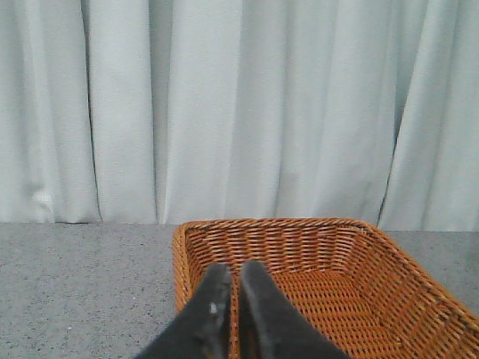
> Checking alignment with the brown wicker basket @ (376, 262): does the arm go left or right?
right
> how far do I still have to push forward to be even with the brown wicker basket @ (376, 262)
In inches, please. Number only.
13.0
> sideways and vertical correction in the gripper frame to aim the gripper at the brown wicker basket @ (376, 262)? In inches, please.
right by 6.4, down by 6.9
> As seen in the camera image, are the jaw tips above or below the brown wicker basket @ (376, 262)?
below
